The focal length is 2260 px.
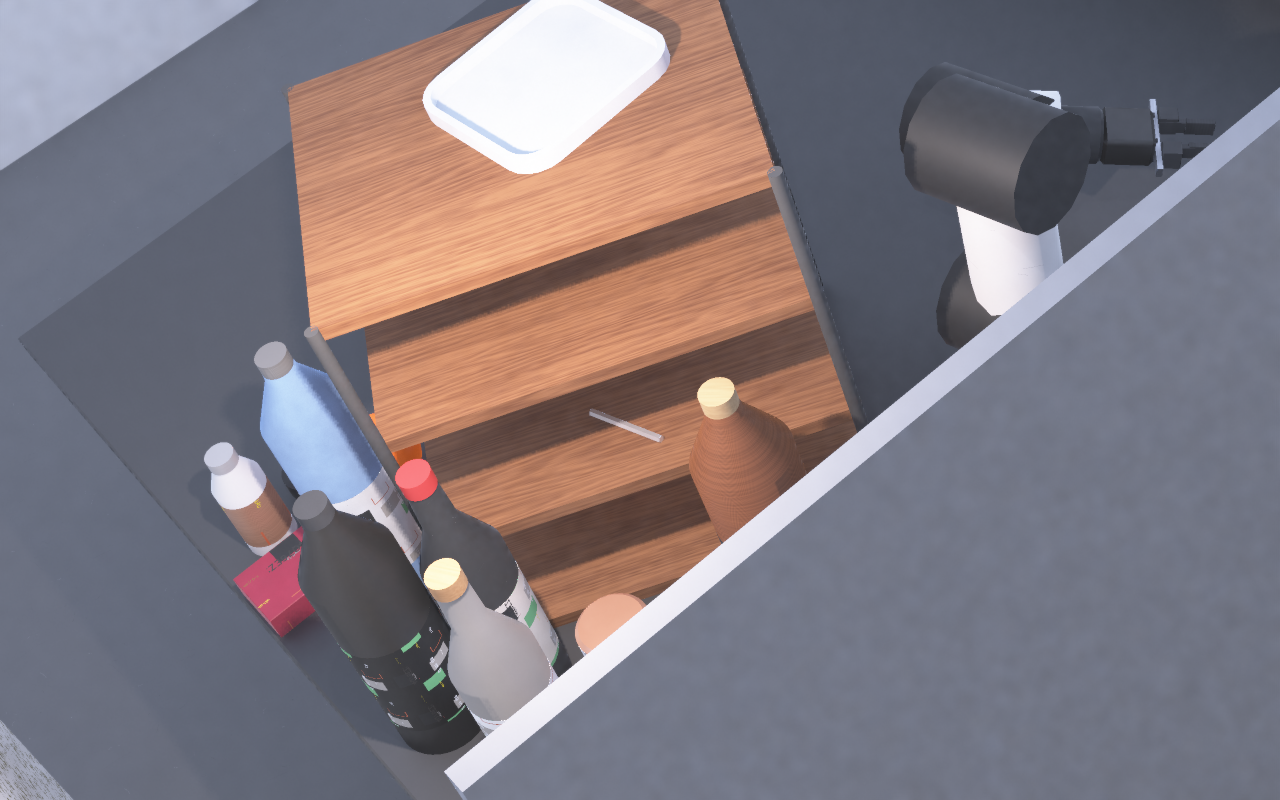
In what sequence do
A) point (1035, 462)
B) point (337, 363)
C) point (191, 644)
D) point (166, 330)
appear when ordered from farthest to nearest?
point (191, 644) → point (166, 330) → point (337, 363) → point (1035, 462)

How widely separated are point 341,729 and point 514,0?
103.2cm

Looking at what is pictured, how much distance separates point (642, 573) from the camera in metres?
2.06

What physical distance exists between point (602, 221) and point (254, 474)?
587mm

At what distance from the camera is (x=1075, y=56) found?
235.3 cm

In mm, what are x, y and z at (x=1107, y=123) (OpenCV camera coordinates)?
(433, -256, 2093)

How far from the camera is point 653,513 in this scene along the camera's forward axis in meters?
2.10

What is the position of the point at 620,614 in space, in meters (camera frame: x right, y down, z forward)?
(-0.016, 0.180, 1.893)

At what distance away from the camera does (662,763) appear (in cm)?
137.8

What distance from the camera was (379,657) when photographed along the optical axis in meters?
1.90

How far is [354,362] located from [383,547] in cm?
55.2

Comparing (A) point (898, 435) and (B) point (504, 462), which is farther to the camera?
(B) point (504, 462)

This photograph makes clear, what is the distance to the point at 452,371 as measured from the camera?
6.188 ft

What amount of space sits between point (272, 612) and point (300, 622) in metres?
0.03

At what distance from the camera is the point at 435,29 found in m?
4.05

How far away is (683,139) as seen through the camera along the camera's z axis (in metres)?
1.77

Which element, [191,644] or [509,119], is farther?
[191,644]
